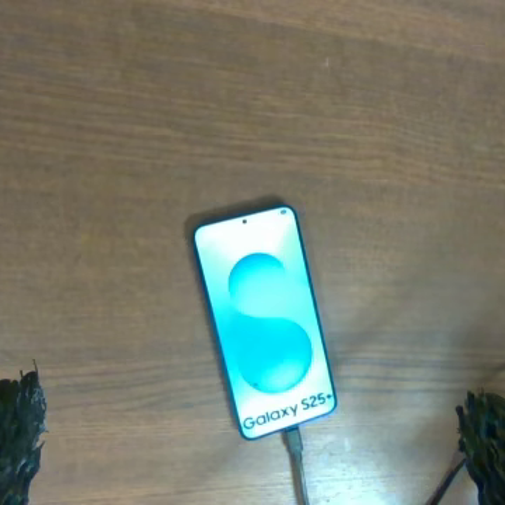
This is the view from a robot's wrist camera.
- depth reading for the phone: 12.4 in.
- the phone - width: 2.9 in.
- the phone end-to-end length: 6.1 in.
